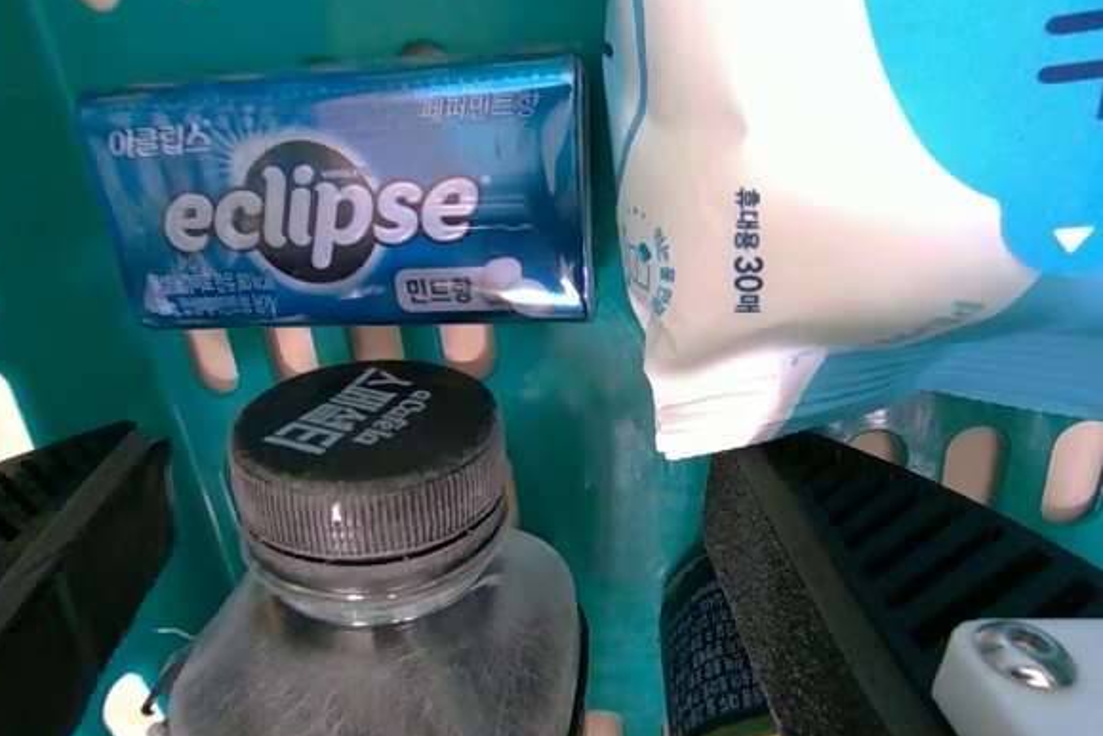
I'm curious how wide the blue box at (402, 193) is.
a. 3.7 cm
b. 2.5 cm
a. 3.7 cm
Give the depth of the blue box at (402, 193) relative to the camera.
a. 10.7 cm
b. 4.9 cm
a. 10.7 cm
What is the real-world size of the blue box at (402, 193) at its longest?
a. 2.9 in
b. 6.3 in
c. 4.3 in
a. 2.9 in
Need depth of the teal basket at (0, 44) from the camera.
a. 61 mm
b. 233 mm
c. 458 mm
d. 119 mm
d. 119 mm
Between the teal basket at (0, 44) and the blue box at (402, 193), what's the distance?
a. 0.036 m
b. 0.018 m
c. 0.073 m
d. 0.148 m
c. 0.073 m
